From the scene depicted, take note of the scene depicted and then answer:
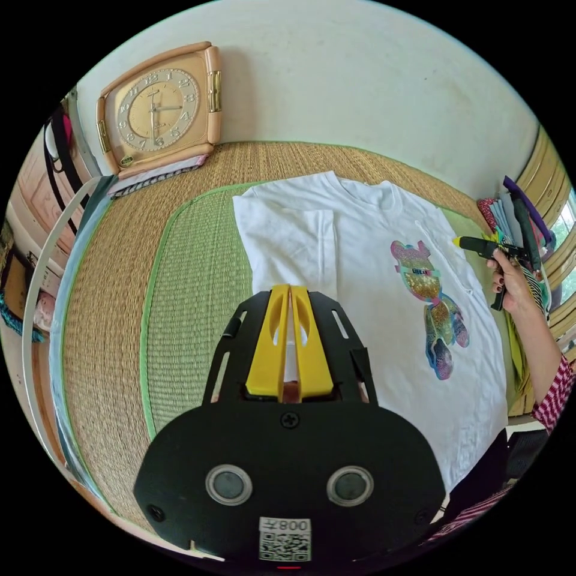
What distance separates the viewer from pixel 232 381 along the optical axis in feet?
0.20

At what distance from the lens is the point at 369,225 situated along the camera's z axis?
29.7 centimetres

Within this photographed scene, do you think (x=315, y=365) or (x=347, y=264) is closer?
(x=315, y=365)

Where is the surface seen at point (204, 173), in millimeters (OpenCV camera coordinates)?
(-220, -307, 333)

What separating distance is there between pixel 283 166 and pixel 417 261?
38.8 cm

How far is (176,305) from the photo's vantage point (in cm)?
20.5

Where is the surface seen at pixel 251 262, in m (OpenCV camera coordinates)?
(-0.058, -0.046, 0.241)

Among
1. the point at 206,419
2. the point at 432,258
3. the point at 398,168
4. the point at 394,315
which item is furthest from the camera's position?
the point at 398,168

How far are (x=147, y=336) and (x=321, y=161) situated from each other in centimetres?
56.8

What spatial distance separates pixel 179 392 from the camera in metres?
0.16

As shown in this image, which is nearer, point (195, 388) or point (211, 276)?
point (195, 388)

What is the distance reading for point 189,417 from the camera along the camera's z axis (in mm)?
44

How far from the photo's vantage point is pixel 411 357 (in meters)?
0.20

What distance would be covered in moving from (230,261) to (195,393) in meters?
0.19

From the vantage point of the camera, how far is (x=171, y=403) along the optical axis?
0.503ft

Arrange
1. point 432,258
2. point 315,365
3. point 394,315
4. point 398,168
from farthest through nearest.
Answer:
1. point 398,168
2. point 432,258
3. point 394,315
4. point 315,365

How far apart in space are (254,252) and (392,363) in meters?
0.26

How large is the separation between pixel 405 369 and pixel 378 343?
63 millimetres

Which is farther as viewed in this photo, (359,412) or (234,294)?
(234,294)

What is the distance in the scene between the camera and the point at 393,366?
0.20m

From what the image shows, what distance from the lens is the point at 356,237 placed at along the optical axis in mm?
284

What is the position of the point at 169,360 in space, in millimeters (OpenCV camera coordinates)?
(-158, 88, 175)

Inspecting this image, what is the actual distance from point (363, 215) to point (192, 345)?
374 mm
